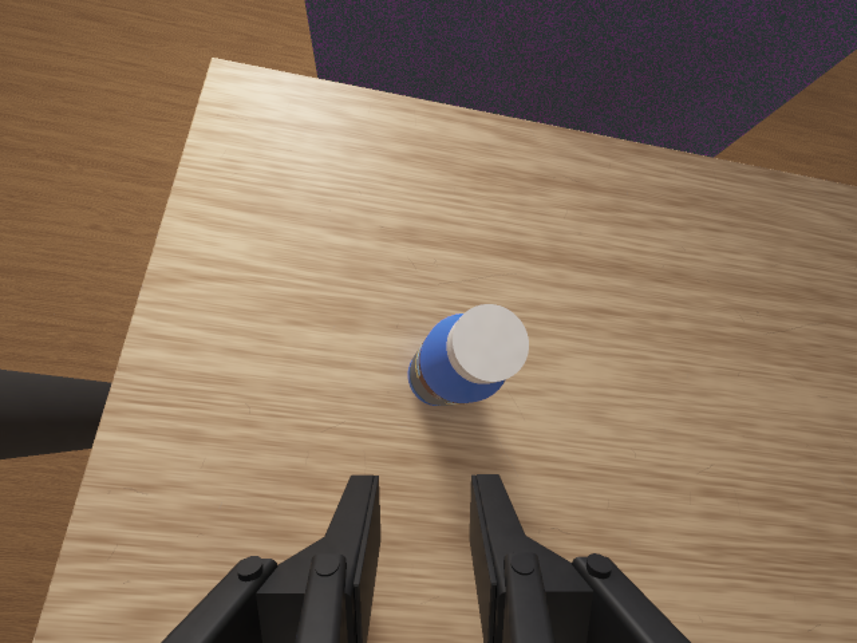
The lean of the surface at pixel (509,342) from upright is 90 deg.
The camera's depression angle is 75 deg.
